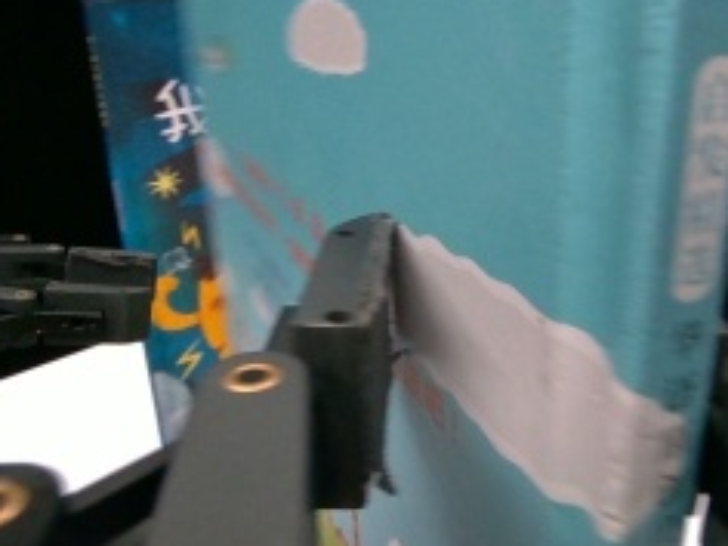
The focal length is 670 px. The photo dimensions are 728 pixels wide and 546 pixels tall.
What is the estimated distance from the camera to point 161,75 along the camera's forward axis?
1.230ft

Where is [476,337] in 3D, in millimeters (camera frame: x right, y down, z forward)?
(14, 8, 85)

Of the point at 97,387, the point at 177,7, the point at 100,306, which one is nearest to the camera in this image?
the point at 100,306

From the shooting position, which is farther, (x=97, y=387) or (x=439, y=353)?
(x=97, y=387)

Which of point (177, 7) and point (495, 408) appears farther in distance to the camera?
point (177, 7)

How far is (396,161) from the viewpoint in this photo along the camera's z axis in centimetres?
9.8

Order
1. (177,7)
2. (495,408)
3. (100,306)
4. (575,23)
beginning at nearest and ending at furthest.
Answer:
(575,23)
(495,408)
(100,306)
(177,7)

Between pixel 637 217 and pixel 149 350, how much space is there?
393mm

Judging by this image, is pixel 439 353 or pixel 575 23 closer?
pixel 575 23

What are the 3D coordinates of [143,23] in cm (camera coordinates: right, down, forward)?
(-11.6, -13.2, 36.2)

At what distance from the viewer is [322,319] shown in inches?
2.98

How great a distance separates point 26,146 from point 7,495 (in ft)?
3.876

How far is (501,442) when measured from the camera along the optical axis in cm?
8.4

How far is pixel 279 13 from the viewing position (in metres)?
0.166

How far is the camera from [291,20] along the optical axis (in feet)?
0.503

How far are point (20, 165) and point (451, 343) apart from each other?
3.854 ft

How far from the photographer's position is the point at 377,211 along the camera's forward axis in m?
0.108

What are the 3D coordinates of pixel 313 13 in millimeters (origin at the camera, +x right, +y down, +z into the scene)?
(-10, -51, 132)

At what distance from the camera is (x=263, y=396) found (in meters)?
0.069

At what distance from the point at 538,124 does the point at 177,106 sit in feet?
1.151

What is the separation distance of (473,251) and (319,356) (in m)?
0.022

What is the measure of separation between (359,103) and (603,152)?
0.056 meters

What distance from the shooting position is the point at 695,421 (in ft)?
0.225
